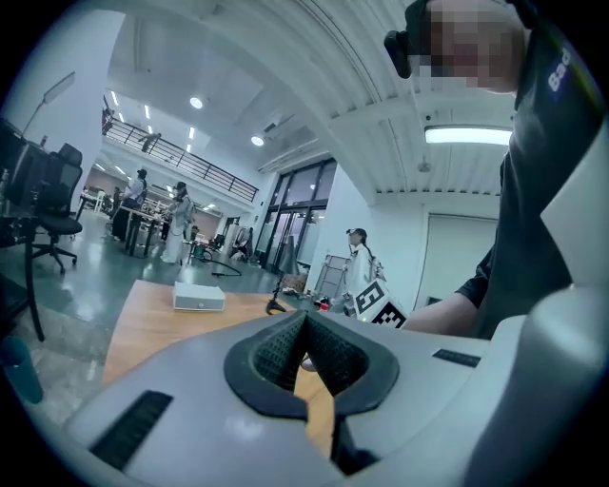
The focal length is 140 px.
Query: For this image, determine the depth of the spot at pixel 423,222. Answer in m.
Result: 2.25 meters
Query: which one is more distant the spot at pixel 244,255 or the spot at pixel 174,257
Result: the spot at pixel 244,255
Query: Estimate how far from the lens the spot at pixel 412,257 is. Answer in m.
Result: 2.25 meters
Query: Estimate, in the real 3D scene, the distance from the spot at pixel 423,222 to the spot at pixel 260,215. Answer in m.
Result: 5.26 meters
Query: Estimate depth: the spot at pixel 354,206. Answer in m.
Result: 3.23 meters
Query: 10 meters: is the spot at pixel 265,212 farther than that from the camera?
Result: no
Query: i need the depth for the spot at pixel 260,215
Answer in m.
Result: 5.56 meters
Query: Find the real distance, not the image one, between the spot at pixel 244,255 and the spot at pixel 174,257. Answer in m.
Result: 2.97 meters
